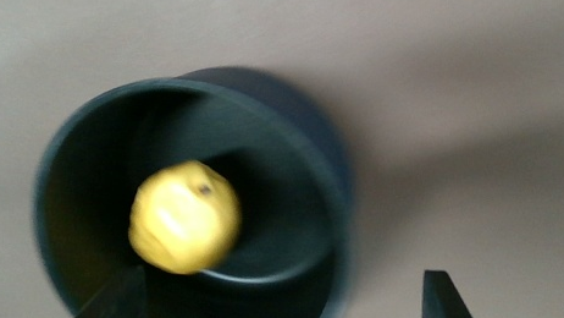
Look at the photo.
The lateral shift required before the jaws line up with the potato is 2.7 inches left.
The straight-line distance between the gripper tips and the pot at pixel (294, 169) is 5.7 inches.
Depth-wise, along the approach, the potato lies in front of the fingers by 4.4 inches.
